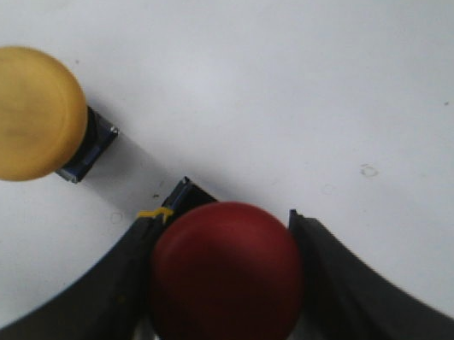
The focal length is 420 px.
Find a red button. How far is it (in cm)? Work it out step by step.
Position in the image: (227, 284)
Opposite edges: (150, 255), (298, 316)
Size in pixels = √((298 - 150)² + (316 - 255)²) = 160 px
Actual size ≈ 3.7 cm
Depth = focal length · actual size / size in pixels = 420 · 3.7 / 160 = 9.7 cm
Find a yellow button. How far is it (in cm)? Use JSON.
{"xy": [18, 113], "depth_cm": 11.9}
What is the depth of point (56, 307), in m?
0.069
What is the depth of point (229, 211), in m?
0.104
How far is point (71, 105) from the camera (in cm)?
12.2
